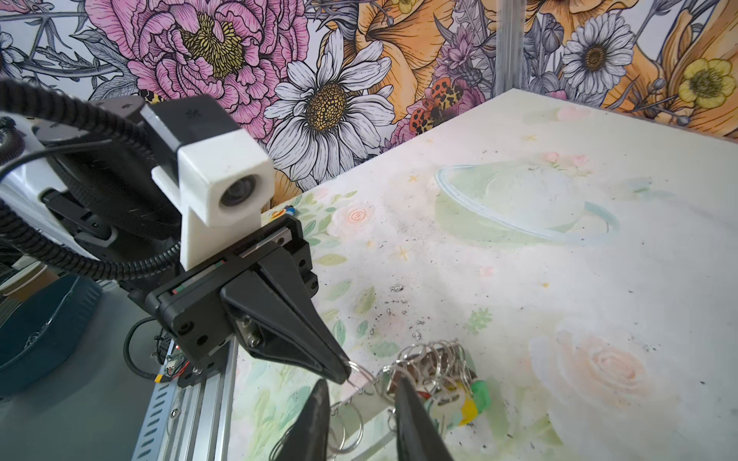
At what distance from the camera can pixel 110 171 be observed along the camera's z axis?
155 millimetres

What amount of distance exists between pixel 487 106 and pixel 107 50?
2.476 ft

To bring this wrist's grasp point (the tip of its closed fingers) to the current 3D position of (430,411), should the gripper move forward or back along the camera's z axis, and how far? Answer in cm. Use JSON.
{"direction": "forward", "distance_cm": 5.5}

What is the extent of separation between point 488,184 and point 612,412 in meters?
0.31

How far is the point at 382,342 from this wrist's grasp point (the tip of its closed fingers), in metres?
0.22

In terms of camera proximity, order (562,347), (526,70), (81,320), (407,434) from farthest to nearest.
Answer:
(526,70), (81,320), (562,347), (407,434)

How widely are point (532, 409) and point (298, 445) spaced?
24.4cm

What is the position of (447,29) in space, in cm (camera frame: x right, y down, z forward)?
(19.0, -44.2, 56.9)

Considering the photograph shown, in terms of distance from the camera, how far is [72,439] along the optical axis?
14.51 inches

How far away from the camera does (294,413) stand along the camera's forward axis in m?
0.29

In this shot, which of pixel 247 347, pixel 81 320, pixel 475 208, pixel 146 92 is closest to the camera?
pixel 247 347

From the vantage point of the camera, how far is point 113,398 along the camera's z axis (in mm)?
394

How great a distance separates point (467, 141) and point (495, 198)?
188 mm

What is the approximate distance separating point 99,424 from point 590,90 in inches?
38.66

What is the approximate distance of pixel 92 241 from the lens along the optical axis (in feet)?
0.67

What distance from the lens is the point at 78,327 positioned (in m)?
0.52

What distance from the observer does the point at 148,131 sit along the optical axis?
0.11 meters

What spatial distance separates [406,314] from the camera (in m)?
0.32

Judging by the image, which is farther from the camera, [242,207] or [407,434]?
[242,207]

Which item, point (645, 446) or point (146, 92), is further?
point (146, 92)

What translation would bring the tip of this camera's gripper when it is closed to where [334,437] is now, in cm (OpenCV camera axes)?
(-1.3, 4.5, 4.2)

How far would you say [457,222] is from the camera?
0.39 m

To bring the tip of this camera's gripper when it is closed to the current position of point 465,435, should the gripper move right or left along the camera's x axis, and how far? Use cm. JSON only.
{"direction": "right", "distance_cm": 9.2}

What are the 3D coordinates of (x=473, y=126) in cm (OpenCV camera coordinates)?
(24.6, -24.1, 56.8)

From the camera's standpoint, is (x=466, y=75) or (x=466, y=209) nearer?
(x=466, y=209)

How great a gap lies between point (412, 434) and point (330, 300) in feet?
1.05

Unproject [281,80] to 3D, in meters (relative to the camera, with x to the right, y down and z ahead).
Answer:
(-0.167, -0.319, 0.538)
